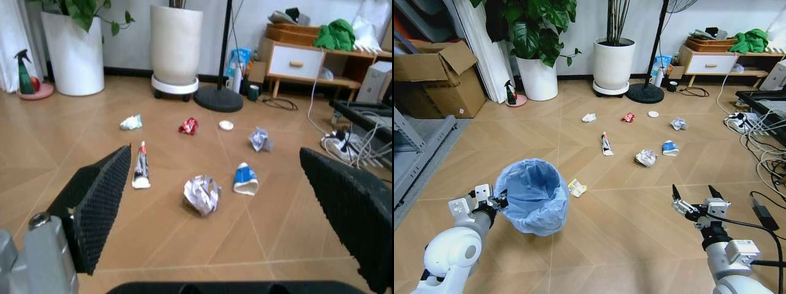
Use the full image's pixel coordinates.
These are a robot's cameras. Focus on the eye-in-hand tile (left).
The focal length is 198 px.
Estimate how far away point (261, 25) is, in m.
1.940
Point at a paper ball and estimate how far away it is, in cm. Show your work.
Position in the image: (201, 193)
Opposite edges: (191, 205), (215, 182)
Apparent size = sqrt((215 - 191)^2 + (205 - 182)^2) = 33 px
Actual size ≈ 12.1 cm
Distance = focal length * actual size / apparent size = 198 * 12.1 / 33 = 72.6 cm
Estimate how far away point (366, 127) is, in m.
1.241
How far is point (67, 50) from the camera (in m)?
1.340
